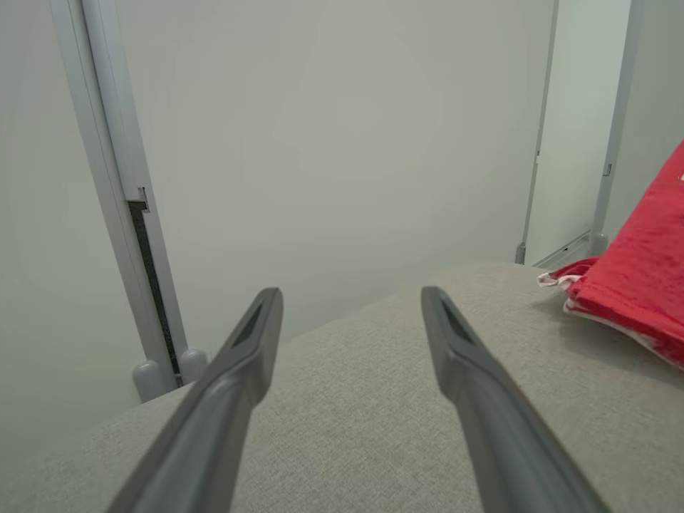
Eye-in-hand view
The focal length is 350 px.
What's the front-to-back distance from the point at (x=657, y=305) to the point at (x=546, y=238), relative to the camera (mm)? 917
